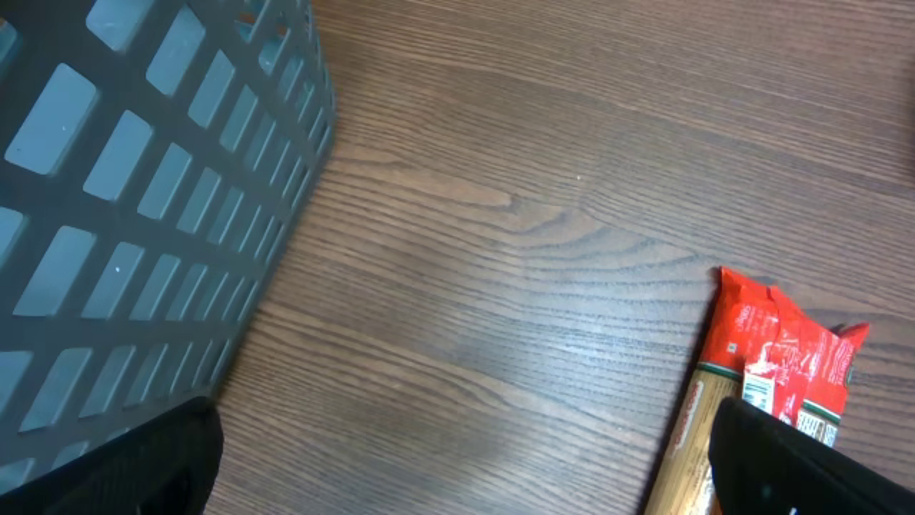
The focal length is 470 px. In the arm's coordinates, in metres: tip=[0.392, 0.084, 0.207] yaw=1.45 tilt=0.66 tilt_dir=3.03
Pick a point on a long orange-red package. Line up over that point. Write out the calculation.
Long orange-red package: pixel (764, 331)
Going straight down, the gripper lands at: (459, 378)
Offset right in the picture ≈ 0.182 m
Offset up in the picture ≈ 0.030 m
Picture right, in the arm's axes = (cos(yaw), sin(yaw)) = (cos(1.45), sin(1.45)) = (0.121, 0.993)
Picture up, in the arm's axes = (-sin(yaw), cos(yaw)) = (-0.993, 0.121)
Move = offset right × picture right + offset up × picture up = 0.182 × (0.121, 0.993) + 0.030 × (-0.993, 0.121) = (-0.008, 0.184) m
New position = tip + move = (0.392, 0.084) + (-0.008, 0.184) = (0.384, 0.268) m
Distance to move = √((-0.008)² + 0.184²) = 0.184 m
Lined up to begin with (within 0.02 m)? 0.184 ≥ 0.02, so no
